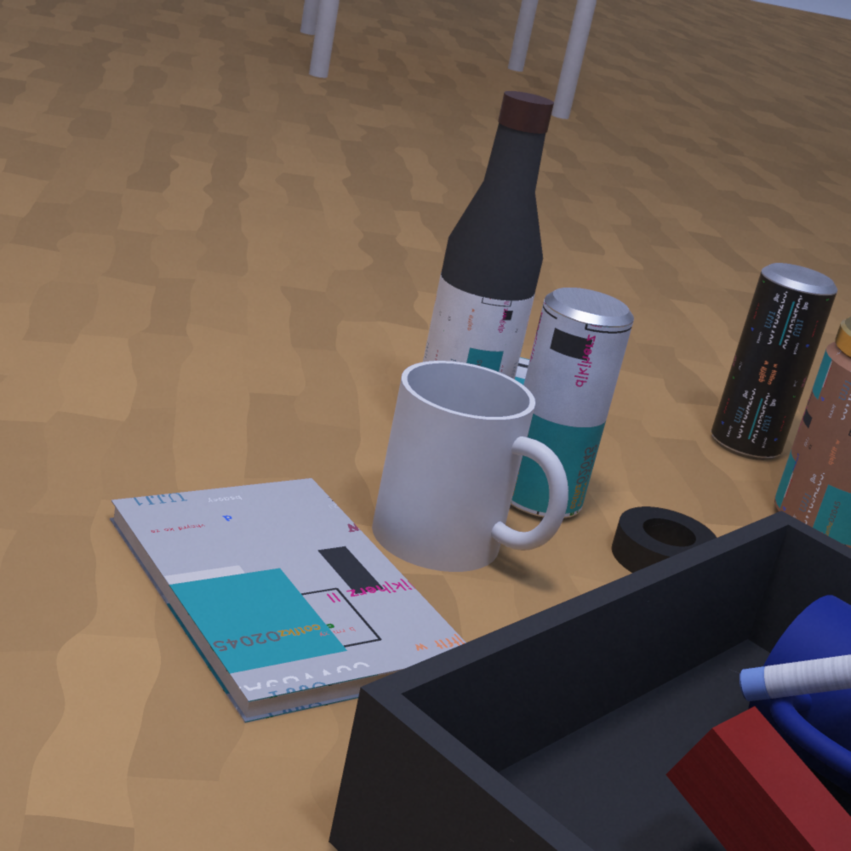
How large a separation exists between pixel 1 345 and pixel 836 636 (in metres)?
0.566

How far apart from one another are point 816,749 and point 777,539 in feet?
0.515

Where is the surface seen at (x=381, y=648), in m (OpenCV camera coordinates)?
(-0.021, 0.105, 0.607)

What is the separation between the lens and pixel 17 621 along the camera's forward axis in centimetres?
59.3

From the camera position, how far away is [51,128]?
4.506 ft

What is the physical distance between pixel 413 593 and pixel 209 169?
2.646ft

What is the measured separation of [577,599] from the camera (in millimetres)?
558

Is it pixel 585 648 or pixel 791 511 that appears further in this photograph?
pixel 791 511

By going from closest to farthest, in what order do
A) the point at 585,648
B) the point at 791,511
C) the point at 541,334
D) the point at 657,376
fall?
the point at 585,648 < the point at 541,334 < the point at 791,511 < the point at 657,376

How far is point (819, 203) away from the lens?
178.1cm

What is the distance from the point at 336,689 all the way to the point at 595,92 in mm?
1874

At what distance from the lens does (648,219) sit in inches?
59.67

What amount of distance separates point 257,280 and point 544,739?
0.591 meters

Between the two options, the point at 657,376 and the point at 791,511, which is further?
the point at 657,376

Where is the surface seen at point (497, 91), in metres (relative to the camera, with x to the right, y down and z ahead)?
(0.117, -0.545, 2.101)

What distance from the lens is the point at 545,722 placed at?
568mm

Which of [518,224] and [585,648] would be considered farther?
[518,224]

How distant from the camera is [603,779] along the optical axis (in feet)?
1.855

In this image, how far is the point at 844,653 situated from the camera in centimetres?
56.8

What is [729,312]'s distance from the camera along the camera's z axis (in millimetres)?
1239

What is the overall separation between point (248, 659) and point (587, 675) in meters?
0.153

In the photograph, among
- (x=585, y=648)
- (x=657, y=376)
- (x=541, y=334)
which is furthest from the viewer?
(x=657, y=376)

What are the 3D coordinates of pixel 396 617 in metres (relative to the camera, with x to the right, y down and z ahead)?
(-0.014, 0.094, 0.633)
